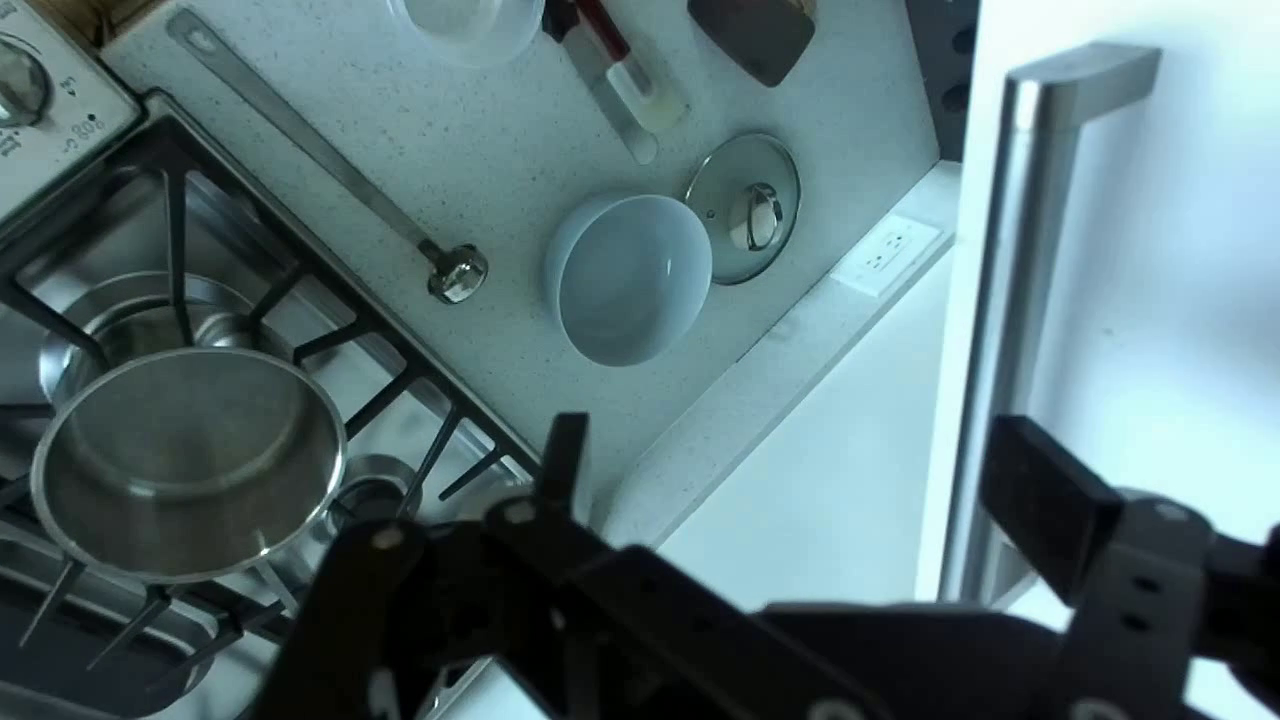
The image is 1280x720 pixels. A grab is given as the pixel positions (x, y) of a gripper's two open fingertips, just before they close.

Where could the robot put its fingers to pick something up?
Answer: [[425, 299], [479, 240]]

